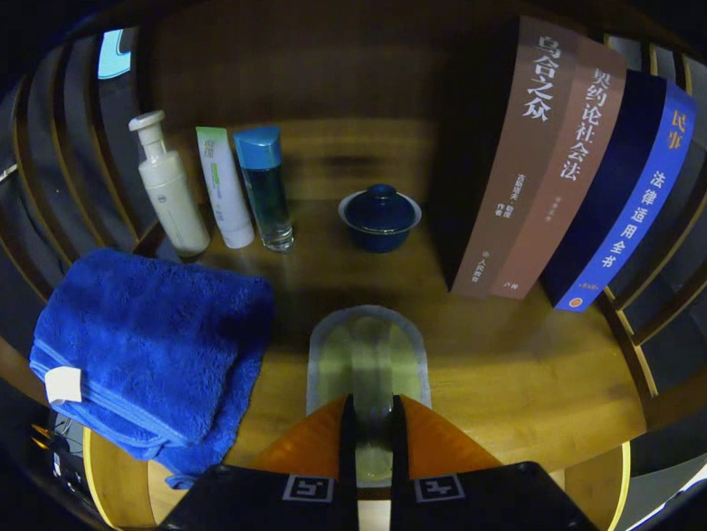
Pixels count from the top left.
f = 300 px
Prompt: Estimate the distance between the camera and the dark blue lidded cup near column 379, row 217.
A: 25.8 centimeters B: 41.8 centimeters
Response: A: 25.8 centimeters

Prompt: Which has more distance from the camera: the wooden countertop near column 515, row 370 or the white pump bottle near column 171, row 188?
A: the wooden countertop B: the white pump bottle
Response: B: the white pump bottle

Prompt: How far is the white tube near column 224, row 187 from me, looking through this camera?
A: 13.2 centimeters B: 25.0 centimeters
Response: B: 25.0 centimeters

